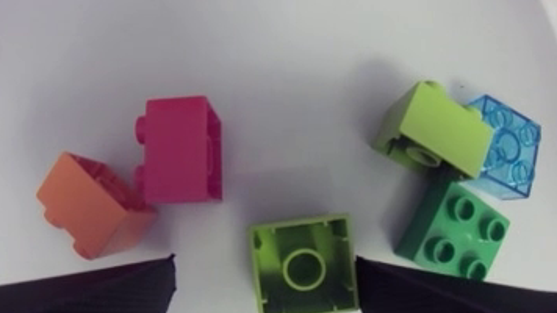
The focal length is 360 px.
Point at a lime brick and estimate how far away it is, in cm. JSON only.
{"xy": [302, 248], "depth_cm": 11.2}
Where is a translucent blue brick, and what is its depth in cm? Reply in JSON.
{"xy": [504, 182], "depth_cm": 11.2}
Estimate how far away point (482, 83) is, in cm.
13.5
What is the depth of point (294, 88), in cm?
13.5
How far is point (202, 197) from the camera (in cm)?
10.1
